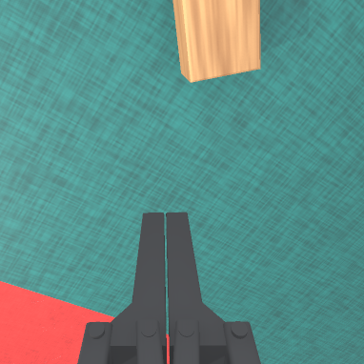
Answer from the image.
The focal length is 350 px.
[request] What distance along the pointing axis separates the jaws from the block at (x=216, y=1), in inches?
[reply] The block at (x=216, y=1) is 4.1 inches ahead.
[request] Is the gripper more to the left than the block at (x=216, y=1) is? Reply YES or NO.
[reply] YES
